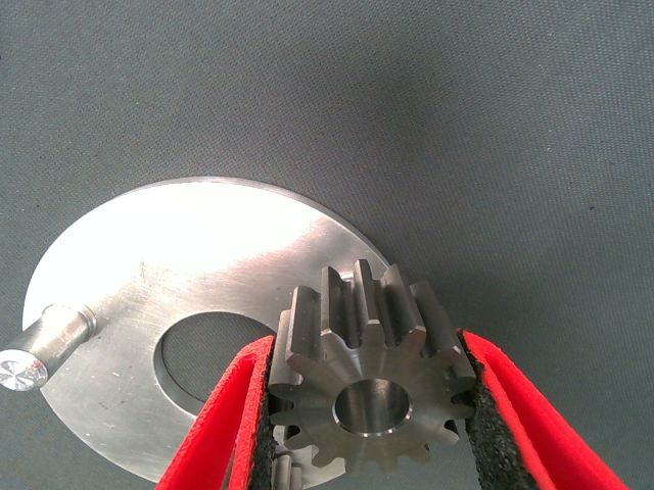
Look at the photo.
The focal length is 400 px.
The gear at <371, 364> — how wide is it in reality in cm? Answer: 3.9 centimetres.
